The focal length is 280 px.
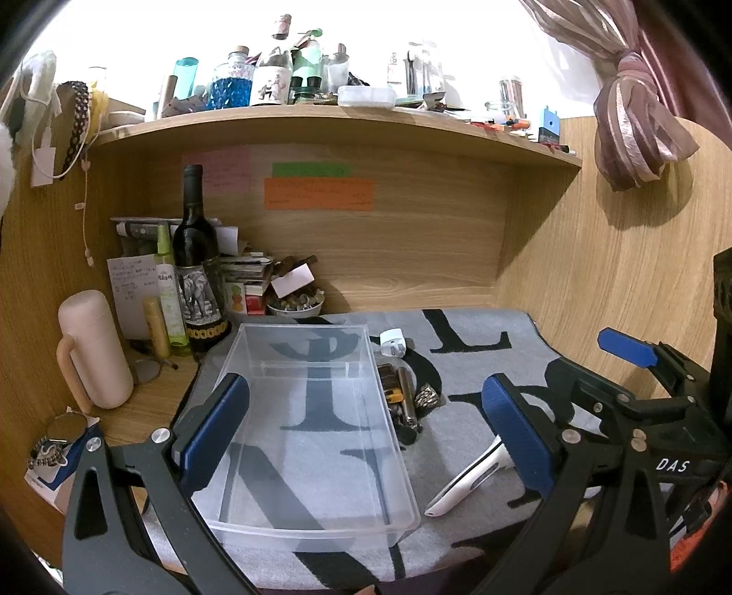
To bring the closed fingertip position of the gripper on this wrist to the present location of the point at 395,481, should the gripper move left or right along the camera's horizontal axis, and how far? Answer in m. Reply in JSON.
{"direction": "right", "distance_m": 0.023}

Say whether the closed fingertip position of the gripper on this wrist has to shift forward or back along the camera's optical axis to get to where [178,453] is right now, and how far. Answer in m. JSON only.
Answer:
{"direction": "back", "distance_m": 0.074}

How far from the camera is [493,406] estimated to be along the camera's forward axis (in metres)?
0.095

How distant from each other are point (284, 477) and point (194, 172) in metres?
0.378

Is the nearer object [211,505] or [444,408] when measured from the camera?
[211,505]

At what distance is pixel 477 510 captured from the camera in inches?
7.42

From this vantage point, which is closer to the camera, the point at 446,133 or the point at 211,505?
the point at 211,505

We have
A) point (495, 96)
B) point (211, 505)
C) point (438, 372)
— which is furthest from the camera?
point (495, 96)

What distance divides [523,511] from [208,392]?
0.391m

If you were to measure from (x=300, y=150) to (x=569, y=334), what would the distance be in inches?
23.67

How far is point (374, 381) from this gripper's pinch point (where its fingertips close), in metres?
0.154

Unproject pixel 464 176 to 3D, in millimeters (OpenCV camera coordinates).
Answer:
(211, -256, 537)

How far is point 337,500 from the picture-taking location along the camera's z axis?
206 millimetres

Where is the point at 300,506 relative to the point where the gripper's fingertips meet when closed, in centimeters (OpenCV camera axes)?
(-5.8, 15.3, 6.3)

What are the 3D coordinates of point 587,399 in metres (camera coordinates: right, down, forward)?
(0.106, 0.050, 0.097)

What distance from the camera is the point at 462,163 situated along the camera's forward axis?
52.5cm

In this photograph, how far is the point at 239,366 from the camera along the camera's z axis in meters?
0.303

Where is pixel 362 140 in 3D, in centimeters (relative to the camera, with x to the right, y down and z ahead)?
(-0.6, -26.4, 42.4)

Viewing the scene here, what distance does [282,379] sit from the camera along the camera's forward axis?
359mm

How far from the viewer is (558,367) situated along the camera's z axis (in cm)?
11.9

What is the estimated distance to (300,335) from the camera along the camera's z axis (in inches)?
13.73

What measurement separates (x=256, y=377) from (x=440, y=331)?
33.4 cm

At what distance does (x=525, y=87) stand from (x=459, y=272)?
47.1 cm

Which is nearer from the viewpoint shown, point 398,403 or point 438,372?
point 398,403

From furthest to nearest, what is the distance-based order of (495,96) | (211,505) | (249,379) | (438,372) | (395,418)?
(495,96), (438,372), (249,379), (395,418), (211,505)

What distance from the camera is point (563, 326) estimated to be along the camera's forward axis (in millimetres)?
424

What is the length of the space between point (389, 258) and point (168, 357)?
467mm
